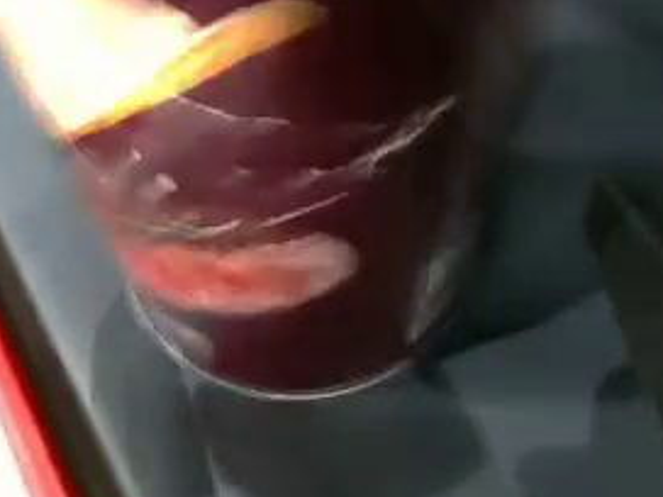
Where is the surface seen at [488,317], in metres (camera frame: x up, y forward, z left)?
(-0.013, 0.158, -0.029)

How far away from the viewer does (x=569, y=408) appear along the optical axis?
15.1 cm

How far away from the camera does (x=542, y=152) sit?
6.79 inches

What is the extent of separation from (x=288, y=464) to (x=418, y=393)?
0.028 meters

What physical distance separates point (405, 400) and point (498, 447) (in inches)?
0.71

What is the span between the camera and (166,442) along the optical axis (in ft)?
0.497

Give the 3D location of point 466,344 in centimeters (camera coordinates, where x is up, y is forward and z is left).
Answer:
(-1.8, 15.6, -2.5)

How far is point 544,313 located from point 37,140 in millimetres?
118

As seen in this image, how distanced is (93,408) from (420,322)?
2.63 inches

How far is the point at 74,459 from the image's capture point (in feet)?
0.494

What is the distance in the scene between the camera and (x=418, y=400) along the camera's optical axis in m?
0.153

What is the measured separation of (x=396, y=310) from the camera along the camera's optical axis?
5.08 inches

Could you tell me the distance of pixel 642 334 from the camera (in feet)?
0.366

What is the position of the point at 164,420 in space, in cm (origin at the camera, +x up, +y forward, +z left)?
(-3.4, 15.3, 3.3)

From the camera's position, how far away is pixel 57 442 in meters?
0.152

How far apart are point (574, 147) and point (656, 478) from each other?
0.221ft

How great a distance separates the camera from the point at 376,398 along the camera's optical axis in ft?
0.502

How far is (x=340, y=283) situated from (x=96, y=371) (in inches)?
2.71
